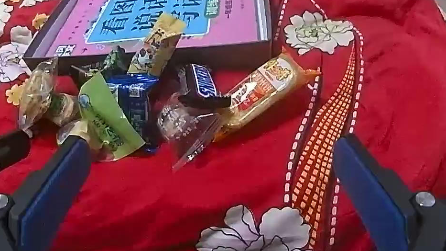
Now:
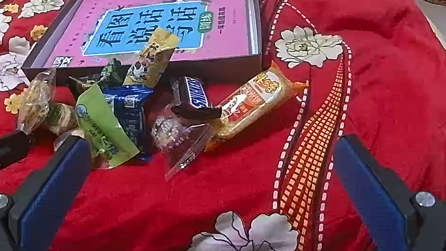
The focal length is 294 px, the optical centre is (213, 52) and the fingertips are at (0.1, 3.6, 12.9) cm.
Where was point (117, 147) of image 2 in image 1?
[122, 138]
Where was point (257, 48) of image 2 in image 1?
[266, 33]
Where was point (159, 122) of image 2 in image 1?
[166, 112]
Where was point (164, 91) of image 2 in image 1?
[170, 79]
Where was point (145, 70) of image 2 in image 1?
[150, 57]
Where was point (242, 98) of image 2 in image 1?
[252, 86]
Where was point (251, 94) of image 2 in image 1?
[262, 81]
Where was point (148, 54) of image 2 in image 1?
[153, 41]
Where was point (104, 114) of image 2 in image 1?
[108, 104]
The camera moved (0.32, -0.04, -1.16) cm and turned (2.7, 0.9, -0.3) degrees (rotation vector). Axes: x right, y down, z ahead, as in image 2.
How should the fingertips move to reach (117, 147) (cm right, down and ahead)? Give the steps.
In image 1: (122, 138)
Lens distortion: too large to triangulate
Depth by eye ≈ 25.0 cm
Right of the camera ≈ -8.8 cm
Down from the camera ≈ 8.7 cm
Offset = (right, down, depth) - fingertips = (-8.8, 8.7, 25.0) - (0.1, 3.6, 12.9) = (-8.9, 5.1, 12.1) cm
Between the fingers? no
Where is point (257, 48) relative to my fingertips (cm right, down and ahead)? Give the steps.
In image 1: (266, 33)
Lens distortion: small
Without the rotation = (266, 33) rotated by (-2.7, -0.9, 0.3) degrees = (261, 47)
Shift in x = 261 - 257 = 4 px, too small to triangulate
Depth by eye ≈ 32.4 cm
Right of the camera = (x - centre x) · depth / focal length = (257 - 213) · 32.4 / 294 = 4.8 cm
Down from the camera = (y - centre y) · depth / focal length = (48 - 52) · 32.4 / 294 = -0.4 cm
Offset = (right, down, depth) - fingertips = (4.8, -0.4, 32.4) - (0.1, 3.6, 12.9) = (4.7, -4.0, 19.5) cm
Between the fingers? no
